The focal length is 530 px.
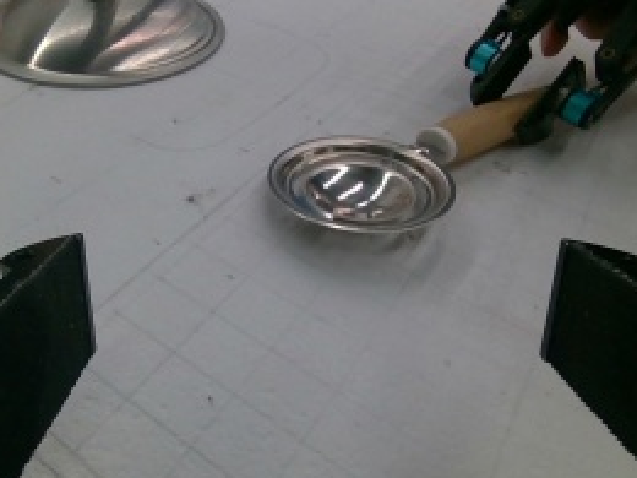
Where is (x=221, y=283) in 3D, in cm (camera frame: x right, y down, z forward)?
(-3.4, 1.5, 18.0)

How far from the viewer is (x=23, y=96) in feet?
0.81

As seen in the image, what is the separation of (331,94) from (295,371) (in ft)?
0.59

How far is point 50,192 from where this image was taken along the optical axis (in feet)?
0.66

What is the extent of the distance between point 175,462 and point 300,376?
0.04 metres

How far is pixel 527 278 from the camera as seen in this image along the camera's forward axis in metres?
0.21

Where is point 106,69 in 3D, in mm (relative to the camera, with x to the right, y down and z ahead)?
(-112, -89, 268)

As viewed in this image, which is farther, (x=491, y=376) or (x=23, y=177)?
(x=23, y=177)

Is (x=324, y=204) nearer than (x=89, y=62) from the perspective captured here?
Yes

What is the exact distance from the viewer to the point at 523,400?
16.6 centimetres

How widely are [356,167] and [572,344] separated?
153 millimetres

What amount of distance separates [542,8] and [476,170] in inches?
3.44

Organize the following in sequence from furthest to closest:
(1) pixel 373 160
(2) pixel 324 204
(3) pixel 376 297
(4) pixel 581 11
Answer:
(4) pixel 581 11 > (1) pixel 373 160 > (2) pixel 324 204 > (3) pixel 376 297

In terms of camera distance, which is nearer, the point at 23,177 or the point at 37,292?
the point at 37,292

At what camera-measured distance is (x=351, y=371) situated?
0.534 feet

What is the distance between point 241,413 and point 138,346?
3.8cm

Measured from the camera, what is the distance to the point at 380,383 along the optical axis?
161 millimetres

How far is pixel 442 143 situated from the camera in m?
0.24

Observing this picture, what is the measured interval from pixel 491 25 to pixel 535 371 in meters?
0.18

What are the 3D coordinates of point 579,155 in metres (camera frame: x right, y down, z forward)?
(0.130, -0.042, 0.280)

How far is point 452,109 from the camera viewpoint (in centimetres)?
29.7

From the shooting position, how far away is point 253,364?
0.16 meters

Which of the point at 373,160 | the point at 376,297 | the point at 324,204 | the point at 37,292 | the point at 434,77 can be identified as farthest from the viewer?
the point at 434,77
